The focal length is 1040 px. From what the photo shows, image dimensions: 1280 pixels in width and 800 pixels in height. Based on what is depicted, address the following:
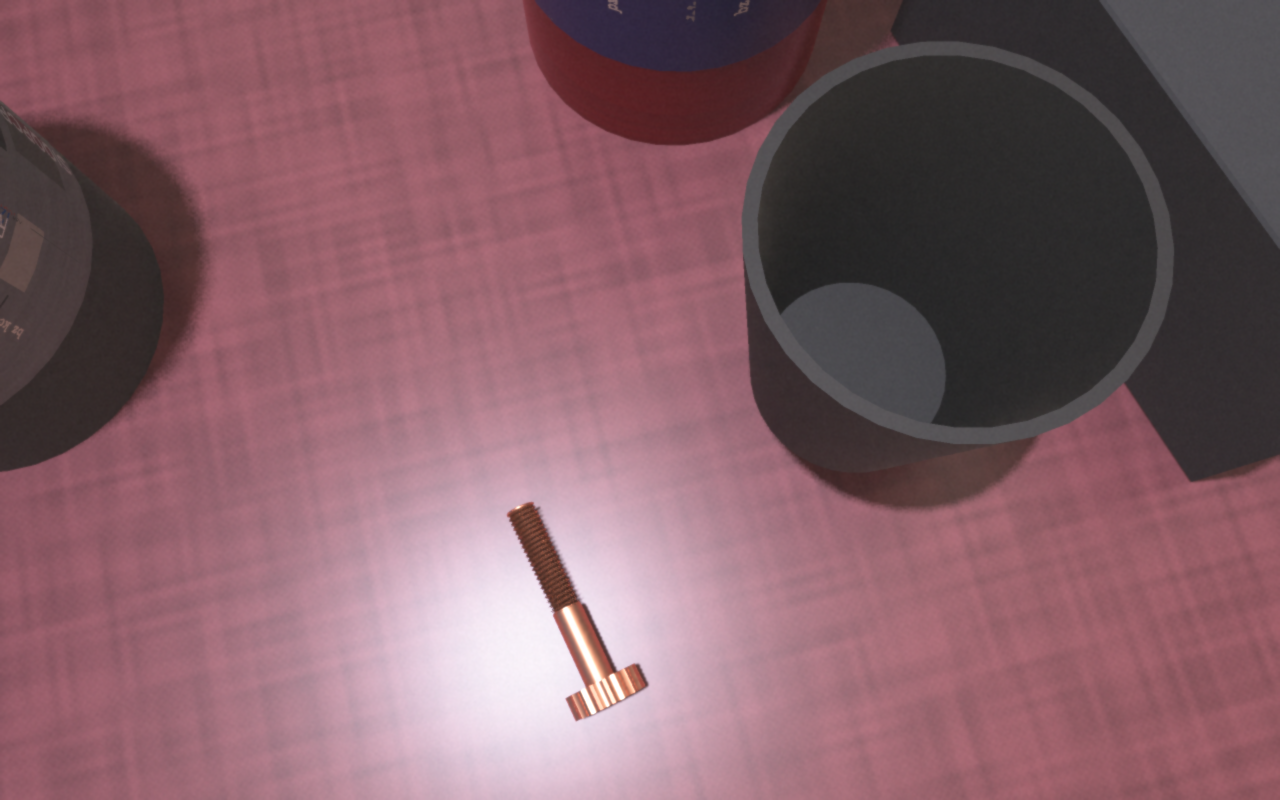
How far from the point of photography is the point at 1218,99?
0.220 metres

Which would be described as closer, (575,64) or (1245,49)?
(1245,49)

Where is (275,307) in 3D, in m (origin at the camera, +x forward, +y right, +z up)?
(0.293, -0.102, 0.026)

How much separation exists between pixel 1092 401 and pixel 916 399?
9.7 cm

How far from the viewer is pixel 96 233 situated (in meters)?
0.259

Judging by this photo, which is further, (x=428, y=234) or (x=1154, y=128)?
(x=428, y=234)

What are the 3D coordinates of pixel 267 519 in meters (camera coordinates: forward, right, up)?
(0.279, -0.100, -0.032)

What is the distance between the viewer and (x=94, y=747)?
0.265 metres

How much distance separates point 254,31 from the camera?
0.314 m

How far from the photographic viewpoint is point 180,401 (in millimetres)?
287

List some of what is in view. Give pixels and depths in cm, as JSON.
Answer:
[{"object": "bolt", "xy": [572, 621], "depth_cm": 26.0}]

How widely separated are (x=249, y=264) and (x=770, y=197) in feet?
0.531

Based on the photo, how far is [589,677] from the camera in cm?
25.7

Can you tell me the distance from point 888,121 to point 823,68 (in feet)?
0.325

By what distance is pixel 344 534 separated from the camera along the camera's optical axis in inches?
10.96

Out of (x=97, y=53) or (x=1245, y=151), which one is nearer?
(x=1245, y=151)

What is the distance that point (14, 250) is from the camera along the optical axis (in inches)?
8.80

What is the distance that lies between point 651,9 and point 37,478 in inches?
8.00
